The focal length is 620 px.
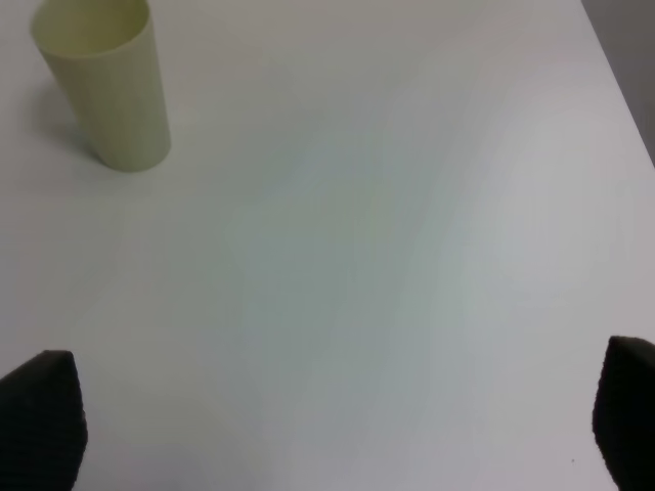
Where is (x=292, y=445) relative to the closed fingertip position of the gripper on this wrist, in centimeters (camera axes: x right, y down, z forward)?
(-2.3, 8.0, 22.6)

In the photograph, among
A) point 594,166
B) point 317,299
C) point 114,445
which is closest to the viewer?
point 114,445

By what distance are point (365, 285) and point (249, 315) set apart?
0.261ft

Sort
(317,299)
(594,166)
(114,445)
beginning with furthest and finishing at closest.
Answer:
(594,166) > (317,299) > (114,445)

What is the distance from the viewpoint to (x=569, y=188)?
484 millimetres

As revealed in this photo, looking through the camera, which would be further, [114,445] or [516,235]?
[516,235]

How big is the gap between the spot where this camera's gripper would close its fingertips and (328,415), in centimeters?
24.8

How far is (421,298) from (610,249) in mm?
148

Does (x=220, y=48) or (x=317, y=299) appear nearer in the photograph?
(x=317, y=299)

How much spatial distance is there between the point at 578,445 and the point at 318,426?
148 millimetres

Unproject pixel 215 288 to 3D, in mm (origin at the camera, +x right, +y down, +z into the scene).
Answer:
(-74, 28, 406)

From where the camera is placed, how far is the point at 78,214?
0.436 meters

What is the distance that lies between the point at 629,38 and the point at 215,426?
66.1 centimetres

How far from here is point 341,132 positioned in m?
0.504

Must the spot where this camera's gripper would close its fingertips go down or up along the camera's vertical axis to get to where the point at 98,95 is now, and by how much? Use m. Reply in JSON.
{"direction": "up", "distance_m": 0.123}

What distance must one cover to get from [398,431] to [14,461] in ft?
0.937

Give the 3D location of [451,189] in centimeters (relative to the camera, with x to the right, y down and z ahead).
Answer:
(9.3, -4.3, 47.5)

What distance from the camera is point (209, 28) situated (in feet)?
1.894

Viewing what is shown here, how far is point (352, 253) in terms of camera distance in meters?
0.431

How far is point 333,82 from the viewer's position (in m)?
0.542

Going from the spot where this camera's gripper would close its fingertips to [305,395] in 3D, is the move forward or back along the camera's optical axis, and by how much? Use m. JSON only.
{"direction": "forward", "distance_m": 0.245}

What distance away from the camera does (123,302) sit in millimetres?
395

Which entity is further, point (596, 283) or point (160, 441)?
point (596, 283)

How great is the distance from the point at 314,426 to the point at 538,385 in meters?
0.138

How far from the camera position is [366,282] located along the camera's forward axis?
0.417 m

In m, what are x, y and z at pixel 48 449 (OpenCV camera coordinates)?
(-0.046, 0.034, 0.104)

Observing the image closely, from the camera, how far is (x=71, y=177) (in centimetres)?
45.6
